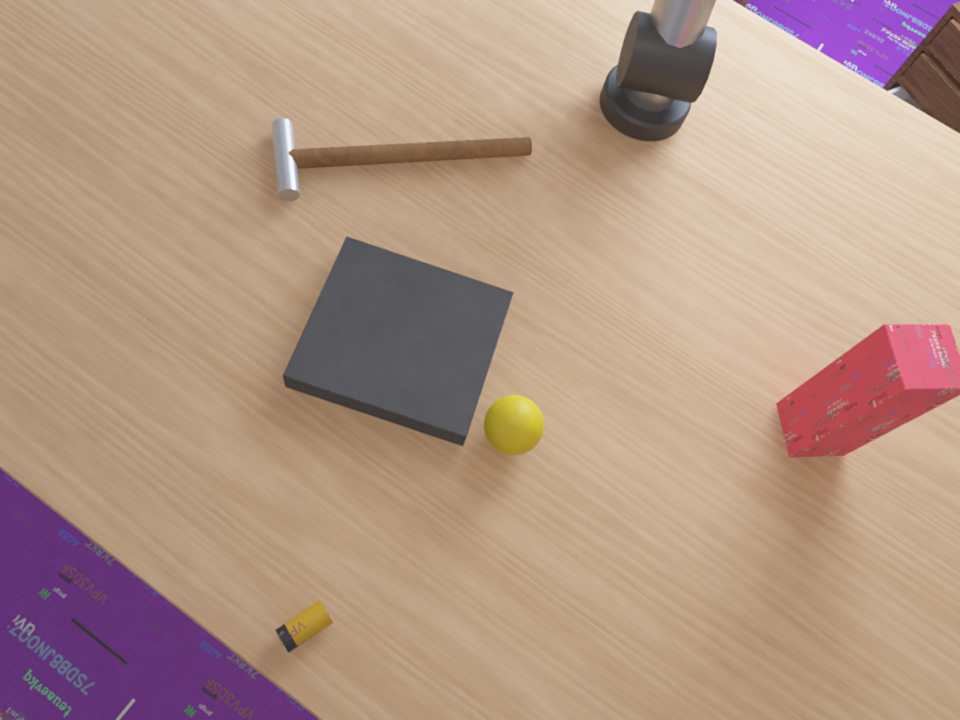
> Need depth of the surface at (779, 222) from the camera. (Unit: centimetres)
about 107.0 centimetres
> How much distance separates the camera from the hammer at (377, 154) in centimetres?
about 99.3 centimetres
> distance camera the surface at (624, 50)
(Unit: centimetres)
about 104.6 centimetres
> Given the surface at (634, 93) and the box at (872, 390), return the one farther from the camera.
the surface at (634, 93)
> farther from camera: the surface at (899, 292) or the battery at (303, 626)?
the surface at (899, 292)
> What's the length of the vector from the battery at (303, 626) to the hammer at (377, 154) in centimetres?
about 57.9 centimetres
